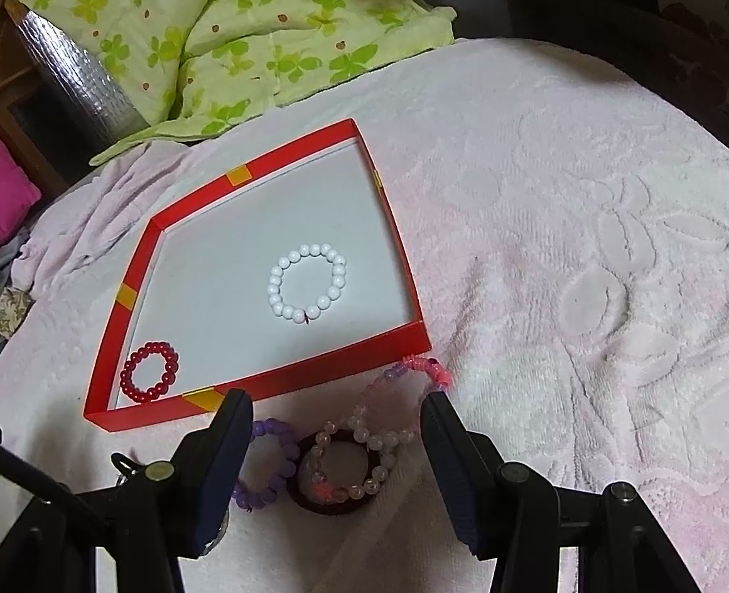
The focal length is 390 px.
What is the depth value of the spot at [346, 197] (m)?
approx. 0.326 m
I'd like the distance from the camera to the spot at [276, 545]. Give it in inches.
approx. 6.7 in
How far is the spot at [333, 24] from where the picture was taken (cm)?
approx. 63.0 cm
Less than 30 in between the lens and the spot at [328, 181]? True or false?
true
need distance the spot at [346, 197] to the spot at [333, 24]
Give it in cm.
approx. 55.0 cm
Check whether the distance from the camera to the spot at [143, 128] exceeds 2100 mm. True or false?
false
